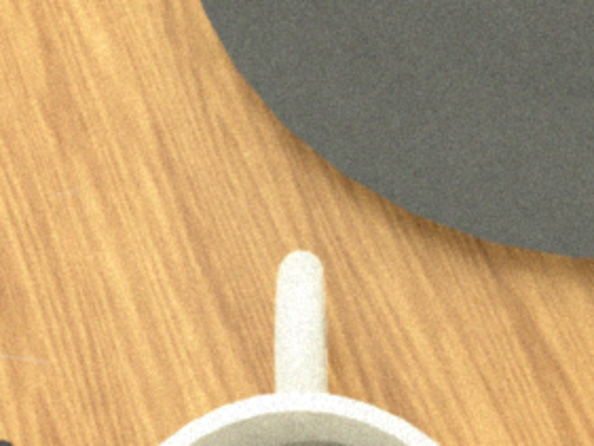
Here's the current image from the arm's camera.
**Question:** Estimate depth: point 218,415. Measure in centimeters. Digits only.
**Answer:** 18.0

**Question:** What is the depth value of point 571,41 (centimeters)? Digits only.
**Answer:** 30.4

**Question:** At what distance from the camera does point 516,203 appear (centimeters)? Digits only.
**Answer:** 27.7

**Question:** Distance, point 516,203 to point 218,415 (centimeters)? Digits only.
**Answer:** 13.0

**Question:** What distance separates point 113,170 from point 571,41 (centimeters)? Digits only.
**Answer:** 15.0

